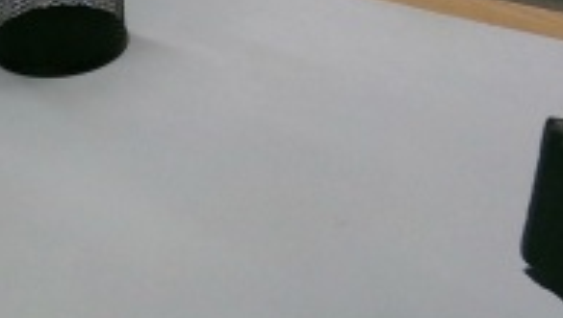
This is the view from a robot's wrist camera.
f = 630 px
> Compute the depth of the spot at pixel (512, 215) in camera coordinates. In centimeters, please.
Around 27.9 centimeters.
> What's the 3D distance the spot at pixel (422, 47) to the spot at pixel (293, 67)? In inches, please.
The distance is about 3.4 inches.
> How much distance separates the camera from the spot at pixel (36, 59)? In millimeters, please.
It's roughly 327 millimeters from the lens.
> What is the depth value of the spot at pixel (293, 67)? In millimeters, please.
It's roughly 364 millimeters from the lens.
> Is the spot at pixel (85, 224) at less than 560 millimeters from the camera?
Yep.
